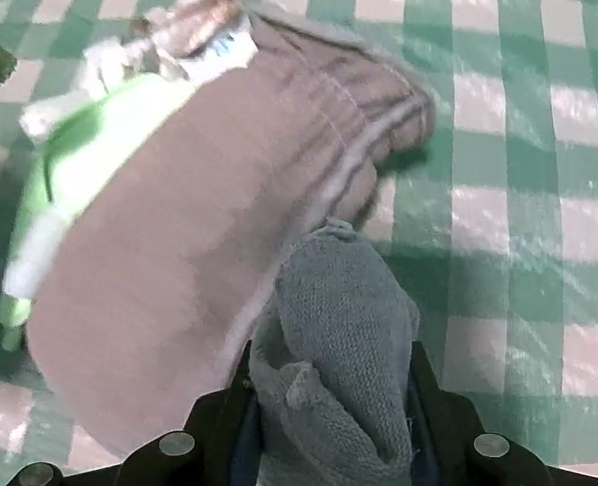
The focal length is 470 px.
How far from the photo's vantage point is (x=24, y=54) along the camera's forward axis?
28.0 centimetres

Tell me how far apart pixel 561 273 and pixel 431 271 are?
0.069 m

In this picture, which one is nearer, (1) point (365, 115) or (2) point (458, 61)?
(1) point (365, 115)

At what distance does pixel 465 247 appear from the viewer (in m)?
0.224

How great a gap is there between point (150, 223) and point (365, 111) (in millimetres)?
89

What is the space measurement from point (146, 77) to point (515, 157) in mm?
204

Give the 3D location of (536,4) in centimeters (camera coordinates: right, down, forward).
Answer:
(14.9, -15.3, 24.7)

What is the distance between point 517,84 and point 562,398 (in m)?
0.175

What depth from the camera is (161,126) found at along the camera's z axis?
172mm

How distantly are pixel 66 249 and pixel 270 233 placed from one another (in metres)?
0.088

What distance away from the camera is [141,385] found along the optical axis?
18.3 centimetres

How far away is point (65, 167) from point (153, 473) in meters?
0.181

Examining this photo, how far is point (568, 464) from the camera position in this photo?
17.8cm

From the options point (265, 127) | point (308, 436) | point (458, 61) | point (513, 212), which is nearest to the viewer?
point (308, 436)

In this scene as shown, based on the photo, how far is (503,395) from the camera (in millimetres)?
197

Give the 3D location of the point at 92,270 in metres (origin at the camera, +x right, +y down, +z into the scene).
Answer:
(-0.084, 0.011, 0.179)

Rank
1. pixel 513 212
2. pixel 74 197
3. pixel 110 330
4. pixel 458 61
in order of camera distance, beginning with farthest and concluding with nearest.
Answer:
pixel 458 61, pixel 513 212, pixel 74 197, pixel 110 330

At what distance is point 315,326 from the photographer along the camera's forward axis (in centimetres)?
9.8

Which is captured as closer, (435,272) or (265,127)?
(265,127)

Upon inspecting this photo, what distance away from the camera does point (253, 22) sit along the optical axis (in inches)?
6.58

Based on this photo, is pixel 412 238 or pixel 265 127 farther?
pixel 412 238

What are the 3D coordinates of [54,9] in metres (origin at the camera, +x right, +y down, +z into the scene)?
(-0.187, -0.172, 0.289)

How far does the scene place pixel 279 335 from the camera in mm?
105
